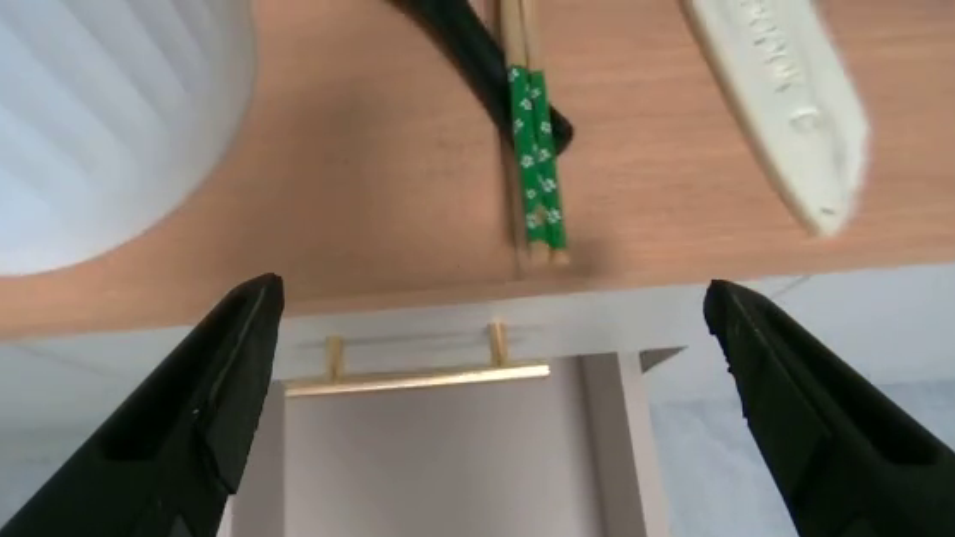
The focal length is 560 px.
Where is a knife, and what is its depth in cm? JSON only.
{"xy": [777, 103], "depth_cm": 21.0}
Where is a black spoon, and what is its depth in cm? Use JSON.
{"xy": [451, 42], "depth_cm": 21.7}
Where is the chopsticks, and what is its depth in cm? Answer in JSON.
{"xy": [530, 155], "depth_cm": 19.3}
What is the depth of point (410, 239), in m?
0.197
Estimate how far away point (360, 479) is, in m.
0.513
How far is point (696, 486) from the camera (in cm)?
83.0
